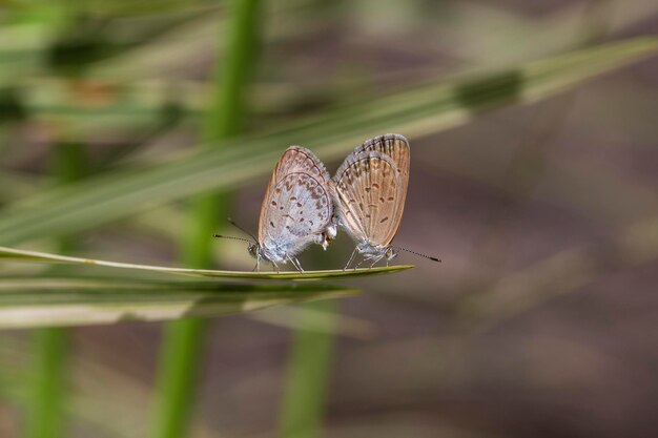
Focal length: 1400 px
<question>Determine the physical width of the butterfly at (373,195). [cm]</question>
<answer>0.7 centimetres</answer>
<question>Tell me the actual length of the butterfly at (373,195). [cm]</question>
<answer>1.3 centimetres</answer>
